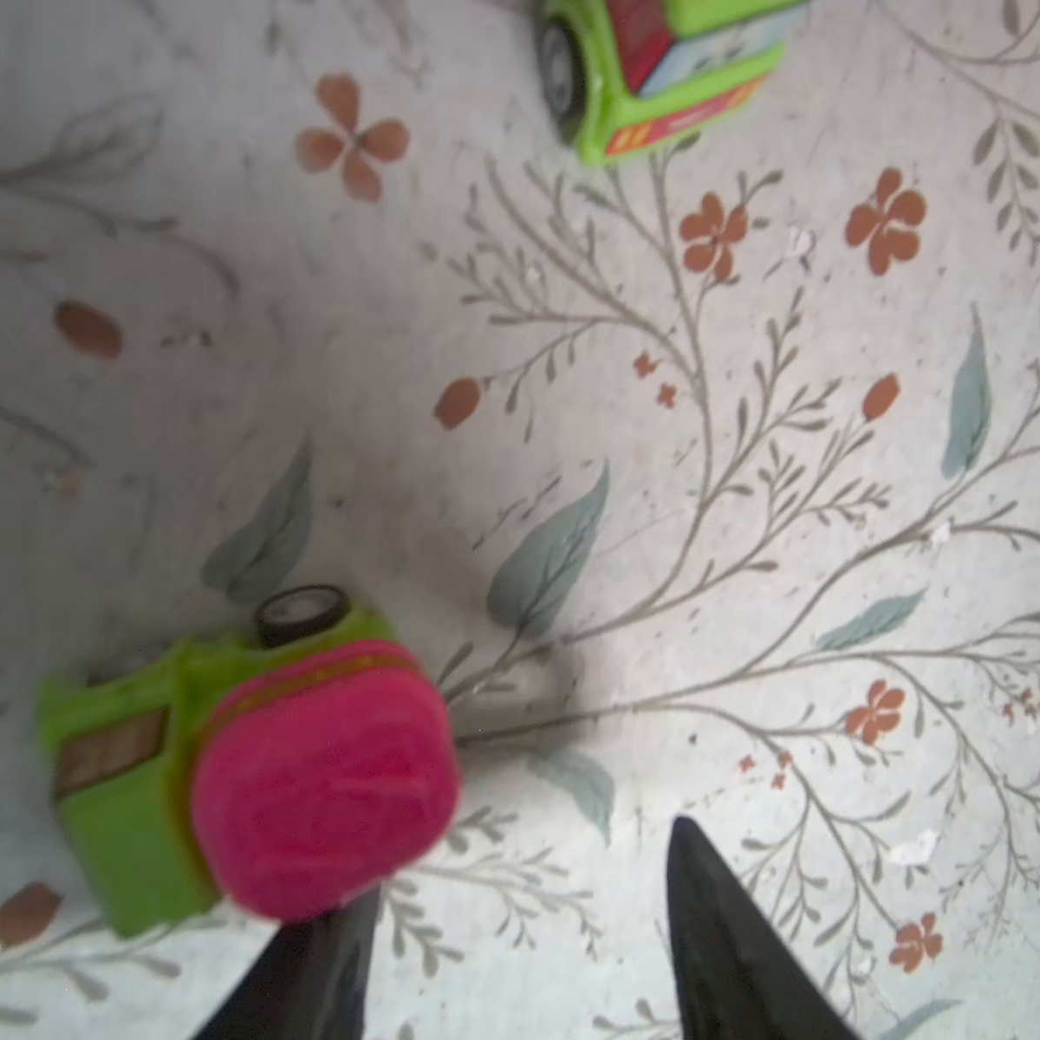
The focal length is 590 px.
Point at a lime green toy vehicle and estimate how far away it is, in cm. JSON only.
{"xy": [645, 67], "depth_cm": 6.9}
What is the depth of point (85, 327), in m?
0.076
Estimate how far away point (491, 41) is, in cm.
8.2
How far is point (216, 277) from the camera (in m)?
0.079
